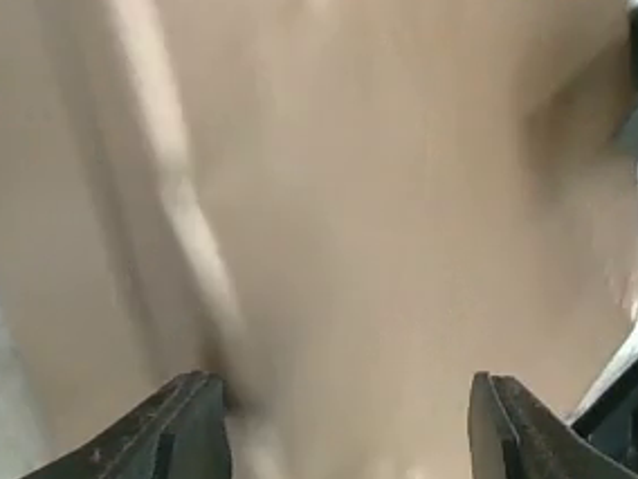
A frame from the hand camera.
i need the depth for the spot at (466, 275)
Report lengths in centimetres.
21.3 centimetres
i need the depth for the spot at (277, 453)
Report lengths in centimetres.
16.1 centimetres
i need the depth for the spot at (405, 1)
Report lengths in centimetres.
18.4 centimetres
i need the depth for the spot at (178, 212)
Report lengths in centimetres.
14.3 centimetres
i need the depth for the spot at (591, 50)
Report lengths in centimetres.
25.4 centimetres
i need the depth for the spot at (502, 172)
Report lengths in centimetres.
22.4 centimetres
